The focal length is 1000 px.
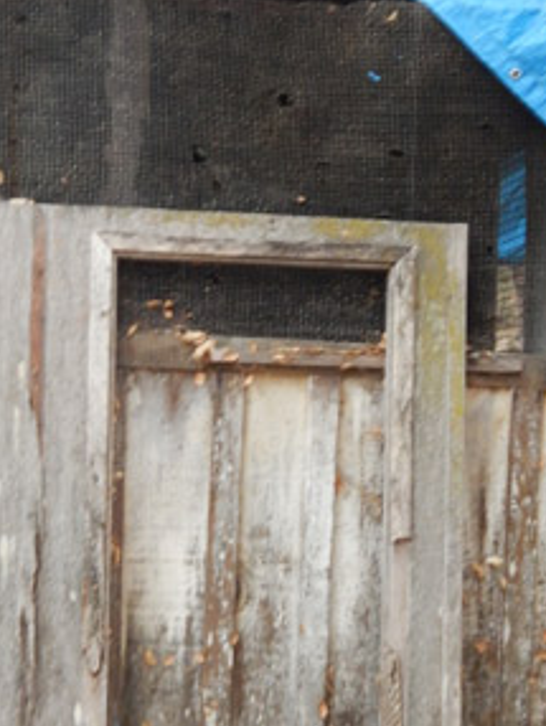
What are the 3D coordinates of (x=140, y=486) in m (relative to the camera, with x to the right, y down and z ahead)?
(-0.34, 0.32, 2.55)

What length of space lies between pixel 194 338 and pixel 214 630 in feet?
2.49

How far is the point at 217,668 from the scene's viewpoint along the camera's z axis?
8.45ft

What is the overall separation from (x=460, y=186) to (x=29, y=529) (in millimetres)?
1415

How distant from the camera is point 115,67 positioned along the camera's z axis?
2561 mm

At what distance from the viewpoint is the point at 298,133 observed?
2.60 metres

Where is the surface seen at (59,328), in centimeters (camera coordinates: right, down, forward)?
(-51, -8, 239)

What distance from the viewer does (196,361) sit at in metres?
2.55

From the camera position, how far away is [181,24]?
259 cm

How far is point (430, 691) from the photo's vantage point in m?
2.48

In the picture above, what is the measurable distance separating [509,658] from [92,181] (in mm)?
1686

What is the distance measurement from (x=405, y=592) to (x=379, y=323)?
0.69 m

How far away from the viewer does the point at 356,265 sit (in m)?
2.50

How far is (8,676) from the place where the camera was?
2.32 metres

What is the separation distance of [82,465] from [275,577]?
604mm

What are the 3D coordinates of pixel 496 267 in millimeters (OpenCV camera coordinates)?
(602, -255, 2711)

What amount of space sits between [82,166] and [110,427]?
67 cm

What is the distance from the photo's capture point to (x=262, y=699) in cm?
261
